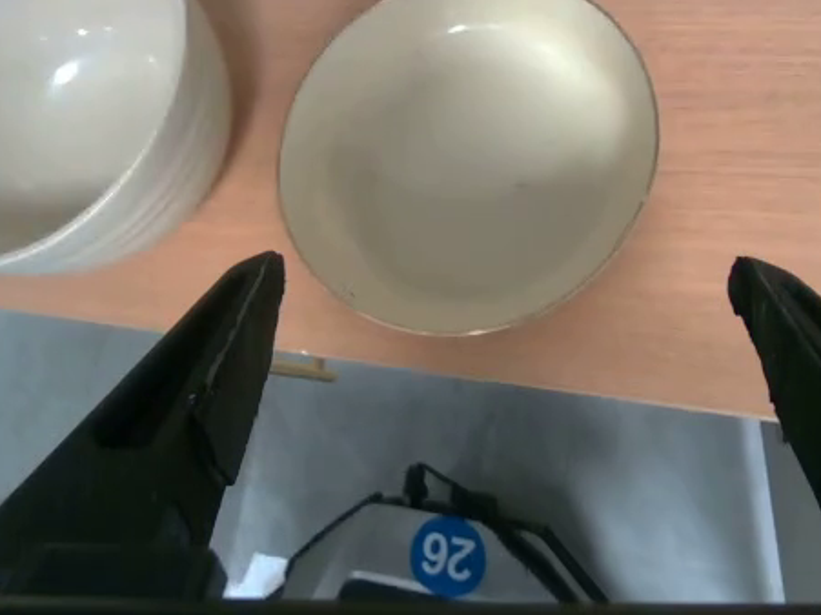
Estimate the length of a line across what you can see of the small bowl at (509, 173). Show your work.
Real size ≈ 13.8 cm
Opposite edges: (309, 73), (627, 232)
Size in the image = √((627 − 309)² + (232 − 73)²) = 356 px
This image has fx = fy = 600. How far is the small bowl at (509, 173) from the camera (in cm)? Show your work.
Depth = focal length × real size / size in the image = 600 × 13.8 / 356 = 23.3 cm
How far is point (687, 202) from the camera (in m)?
0.219
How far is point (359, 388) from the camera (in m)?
1.027
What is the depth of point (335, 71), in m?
0.237
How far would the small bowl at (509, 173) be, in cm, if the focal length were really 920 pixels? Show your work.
Depth = focal length × real size / size in the image = 920 × 13.8 / 356 = 35.7 cm
